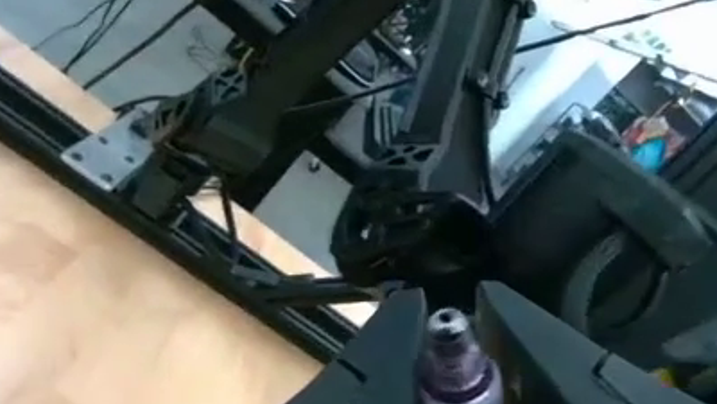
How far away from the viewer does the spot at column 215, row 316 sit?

0.536 m from the camera.

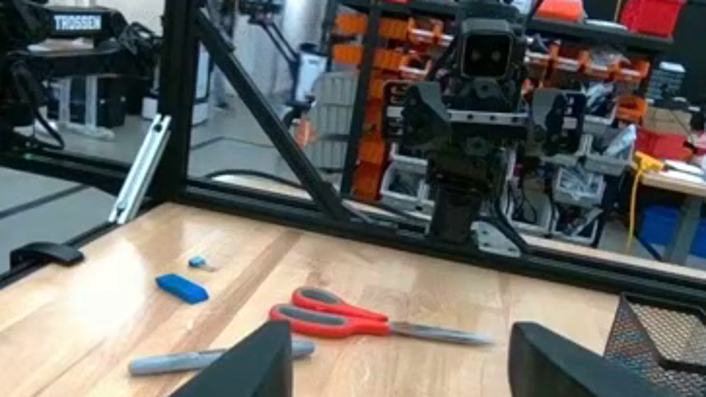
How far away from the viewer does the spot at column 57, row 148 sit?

0.841 m from the camera.

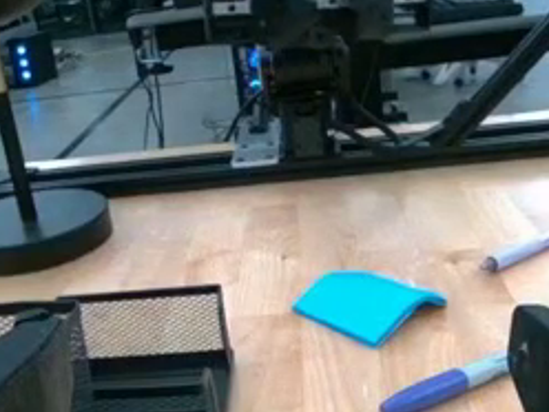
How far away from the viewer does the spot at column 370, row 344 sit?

0.450 m from the camera.

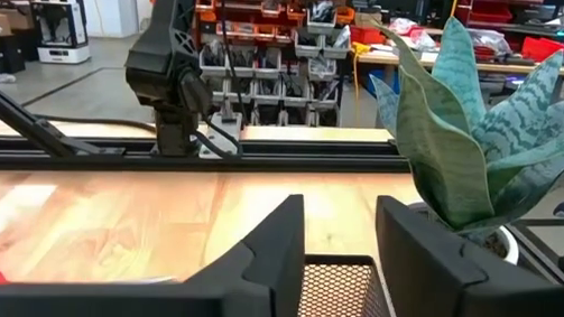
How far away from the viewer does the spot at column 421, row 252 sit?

0.072 m from the camera.

